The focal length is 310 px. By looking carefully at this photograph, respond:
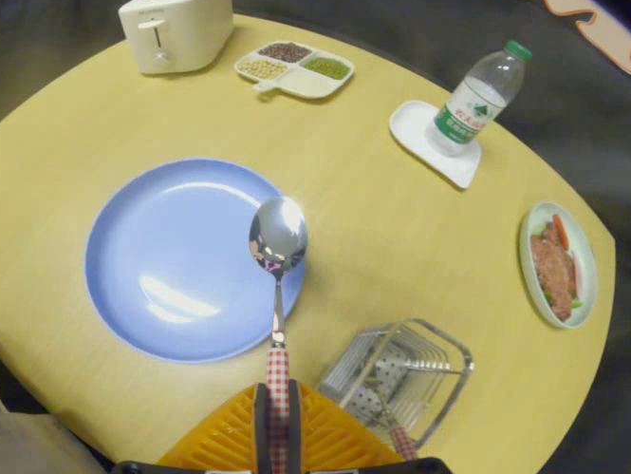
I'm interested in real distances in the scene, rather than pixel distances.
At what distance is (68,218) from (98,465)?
1.079ft

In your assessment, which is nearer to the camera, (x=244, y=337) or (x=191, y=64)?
(x=244, y=337)

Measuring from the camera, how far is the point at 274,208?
20.9 cm

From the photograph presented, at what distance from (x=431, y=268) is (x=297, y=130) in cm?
24.8

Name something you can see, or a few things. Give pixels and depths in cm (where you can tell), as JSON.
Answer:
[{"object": "plate", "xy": [170, 258], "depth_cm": 28.0}, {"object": "fork", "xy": [390, 425]}, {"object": "yellow table", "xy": [65, 149], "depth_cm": 32.2}, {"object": "wire holder", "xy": [402, 372]}, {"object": "spoon", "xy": [278, 239], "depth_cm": 20.1}]

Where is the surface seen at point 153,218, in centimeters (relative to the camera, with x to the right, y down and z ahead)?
(-16.6, -2.6, 29.0)

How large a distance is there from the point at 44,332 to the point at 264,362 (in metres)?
0.256

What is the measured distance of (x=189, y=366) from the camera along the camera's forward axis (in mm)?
250

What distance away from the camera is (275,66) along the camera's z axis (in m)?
0.403

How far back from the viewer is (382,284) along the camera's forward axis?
31.1cm

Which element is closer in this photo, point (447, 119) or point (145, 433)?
point (145, 433)

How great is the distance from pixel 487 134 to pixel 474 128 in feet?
0.498

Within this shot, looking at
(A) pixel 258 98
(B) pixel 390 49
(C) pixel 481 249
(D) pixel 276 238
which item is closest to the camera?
(D) pixel 276 238

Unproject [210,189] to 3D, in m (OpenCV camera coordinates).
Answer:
(-0.109, -0.059, 0.311)

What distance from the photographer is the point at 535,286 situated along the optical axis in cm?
31.1

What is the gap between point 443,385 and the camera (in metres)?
0.273

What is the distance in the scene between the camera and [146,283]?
26.6 centimetres

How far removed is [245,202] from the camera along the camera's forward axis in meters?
0.312
